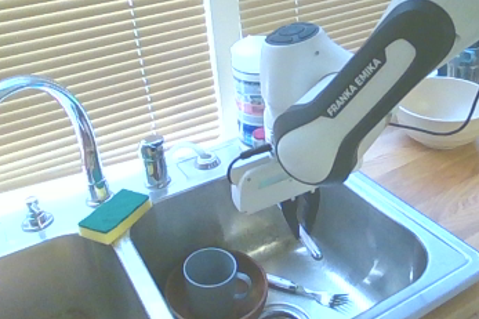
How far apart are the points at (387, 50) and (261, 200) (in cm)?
34.8
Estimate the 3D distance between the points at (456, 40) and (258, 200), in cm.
38.7
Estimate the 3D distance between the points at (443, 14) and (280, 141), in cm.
22.0
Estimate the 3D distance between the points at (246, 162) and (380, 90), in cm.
27.8
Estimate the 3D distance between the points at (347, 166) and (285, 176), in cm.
20.4
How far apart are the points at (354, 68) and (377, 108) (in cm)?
4.4
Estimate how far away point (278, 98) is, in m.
0.675
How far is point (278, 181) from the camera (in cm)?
75.1
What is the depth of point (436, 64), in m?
0.491
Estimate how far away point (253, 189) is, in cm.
73.7
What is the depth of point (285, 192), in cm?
76.6
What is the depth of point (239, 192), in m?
0.729
